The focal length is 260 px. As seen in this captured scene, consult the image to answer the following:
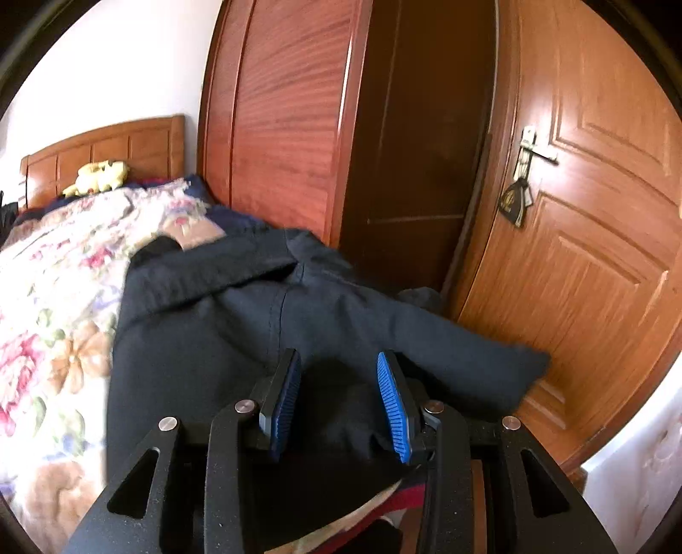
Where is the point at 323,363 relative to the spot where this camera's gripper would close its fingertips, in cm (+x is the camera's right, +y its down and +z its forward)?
(-0.9, 0.0, -0.2)

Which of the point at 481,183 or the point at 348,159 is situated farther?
the point at 481,183

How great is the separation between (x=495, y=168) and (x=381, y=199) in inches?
18.01

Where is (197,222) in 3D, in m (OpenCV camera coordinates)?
(-0.422, -0.205, 0.683)

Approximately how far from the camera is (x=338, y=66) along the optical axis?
310mm

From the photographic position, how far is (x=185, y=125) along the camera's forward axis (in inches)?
53.74

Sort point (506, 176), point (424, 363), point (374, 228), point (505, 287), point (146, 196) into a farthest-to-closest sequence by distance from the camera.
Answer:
1. point (146, 196)
2. point (505, 287)
3. point (506, 176)
4. point (374, 228)
5. point (424, 363)

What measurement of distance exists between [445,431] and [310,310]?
100 millimetres

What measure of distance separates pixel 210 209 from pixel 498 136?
37.22 inches

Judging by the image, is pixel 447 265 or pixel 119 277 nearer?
pixel 119 277

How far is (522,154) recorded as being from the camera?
52.9 cm

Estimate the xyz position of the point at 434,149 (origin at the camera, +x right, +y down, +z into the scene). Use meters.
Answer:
(0.192, -0.286, 0.450)

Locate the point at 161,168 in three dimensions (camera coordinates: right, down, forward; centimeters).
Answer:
(-121.4, -83.6, 134.9)

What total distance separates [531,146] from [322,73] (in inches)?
23.10

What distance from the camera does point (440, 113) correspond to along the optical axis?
0.406 meters

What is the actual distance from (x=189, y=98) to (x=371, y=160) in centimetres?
185.1

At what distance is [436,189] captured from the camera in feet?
1.700

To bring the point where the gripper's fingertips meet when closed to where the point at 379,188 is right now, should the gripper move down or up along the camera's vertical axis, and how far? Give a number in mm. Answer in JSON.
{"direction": "up", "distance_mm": 212}

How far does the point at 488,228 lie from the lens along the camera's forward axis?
2.255 feet

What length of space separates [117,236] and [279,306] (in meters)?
0.962

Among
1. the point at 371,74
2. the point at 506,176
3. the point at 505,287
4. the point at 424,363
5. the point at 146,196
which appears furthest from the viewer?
the point at 146,196

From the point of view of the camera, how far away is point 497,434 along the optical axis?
0.062m

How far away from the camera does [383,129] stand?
1.181 feet

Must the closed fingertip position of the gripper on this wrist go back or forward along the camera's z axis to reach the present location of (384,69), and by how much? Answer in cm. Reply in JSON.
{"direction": "forward", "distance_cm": 16.7}

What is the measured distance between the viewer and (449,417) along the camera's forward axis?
0.068 meters

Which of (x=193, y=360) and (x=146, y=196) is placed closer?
(x=193, y=360)

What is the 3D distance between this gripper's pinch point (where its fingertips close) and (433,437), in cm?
7.0
